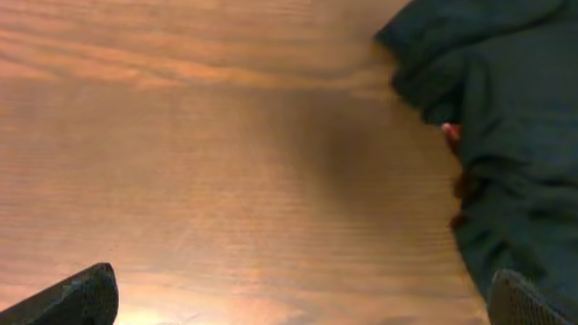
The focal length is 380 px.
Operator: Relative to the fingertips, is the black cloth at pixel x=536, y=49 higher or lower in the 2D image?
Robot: Higher
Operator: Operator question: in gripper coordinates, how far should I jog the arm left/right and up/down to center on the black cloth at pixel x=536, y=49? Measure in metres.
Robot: Right by 0.187 m, then up by 0.025 m
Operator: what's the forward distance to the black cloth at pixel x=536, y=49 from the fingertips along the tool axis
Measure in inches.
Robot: 9.4 in
